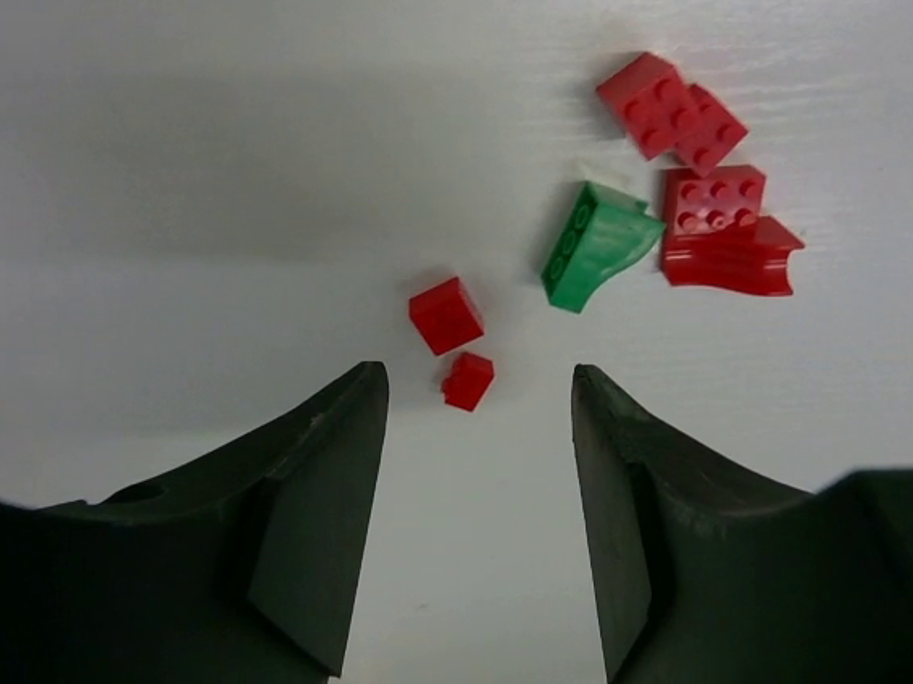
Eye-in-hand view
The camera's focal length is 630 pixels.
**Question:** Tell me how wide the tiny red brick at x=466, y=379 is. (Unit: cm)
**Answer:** It's about 1.3 cm across.

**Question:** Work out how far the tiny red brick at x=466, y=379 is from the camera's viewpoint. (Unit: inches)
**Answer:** Close to 7.5 in.

